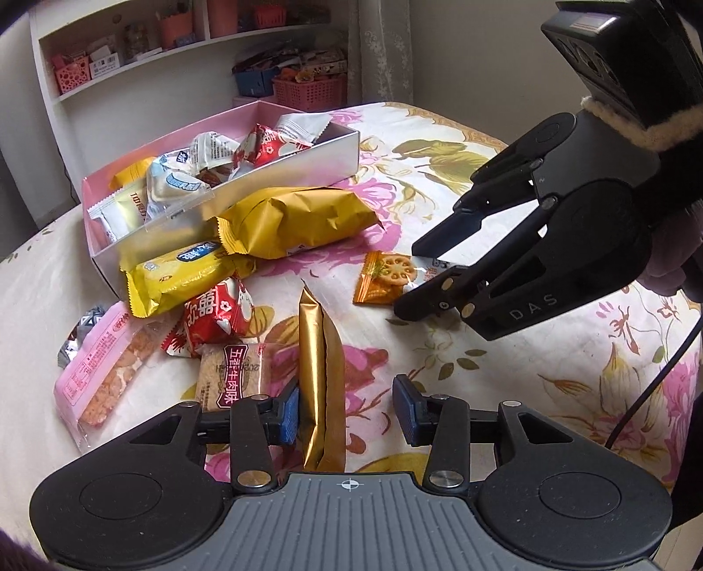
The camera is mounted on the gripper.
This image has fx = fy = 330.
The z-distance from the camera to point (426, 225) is 0.26 m.
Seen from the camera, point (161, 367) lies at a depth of 0.17 m.
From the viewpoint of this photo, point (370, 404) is 0.16 m away.
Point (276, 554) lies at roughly 0.04 m from the camera.
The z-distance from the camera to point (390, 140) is 0.37 m.
